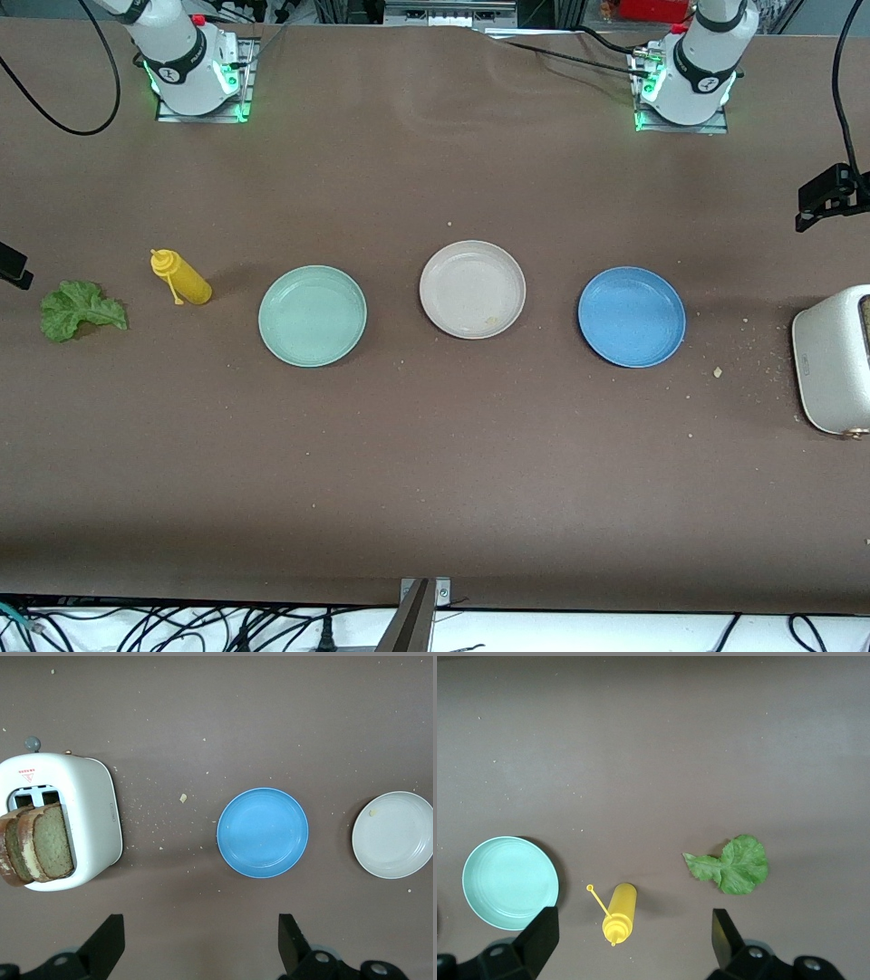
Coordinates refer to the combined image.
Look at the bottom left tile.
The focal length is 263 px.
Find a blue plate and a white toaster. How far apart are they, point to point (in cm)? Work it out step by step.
Blue plate: pixel (263, 831), depth ≈ 57.9 cm
White toaster: pixel (91, 811), depth ≈ 43.4 cm
Gap in the image plane ≈ 31.3 cm
Depth gap = 57.9 - 43.4 = 14.5 cm
Straight-line distance = sqrt(gap in the image plane^2 + depth gap^2) = sqrt(31.3^2 + 14.5^2) = 34.5 cm
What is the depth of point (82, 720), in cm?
53.5
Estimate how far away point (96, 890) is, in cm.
58.8
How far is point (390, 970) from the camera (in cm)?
9.3
